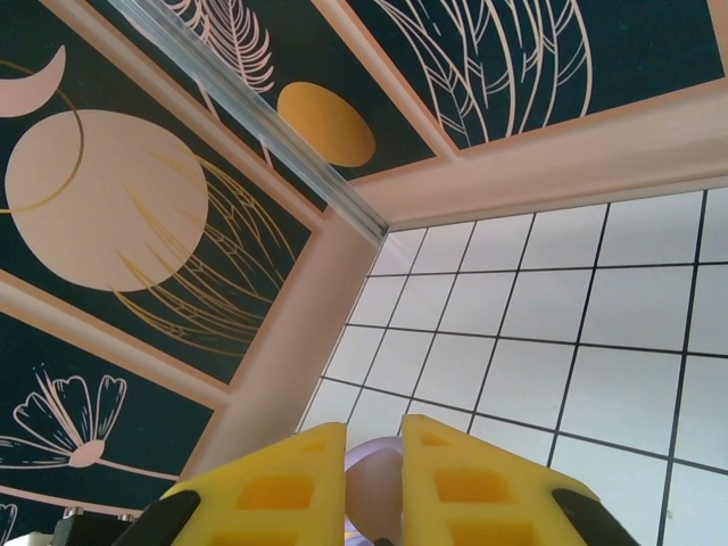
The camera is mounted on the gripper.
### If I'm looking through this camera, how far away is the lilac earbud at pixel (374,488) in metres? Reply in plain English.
0.092 m.

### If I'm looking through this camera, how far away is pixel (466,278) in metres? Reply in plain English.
0.661 m.

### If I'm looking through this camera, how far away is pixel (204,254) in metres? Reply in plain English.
0.704 m.

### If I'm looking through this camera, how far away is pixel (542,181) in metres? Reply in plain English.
0.634 m.

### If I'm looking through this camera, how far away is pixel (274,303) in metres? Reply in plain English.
0.782 m.

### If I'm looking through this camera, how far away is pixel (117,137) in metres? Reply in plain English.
0.627 m.

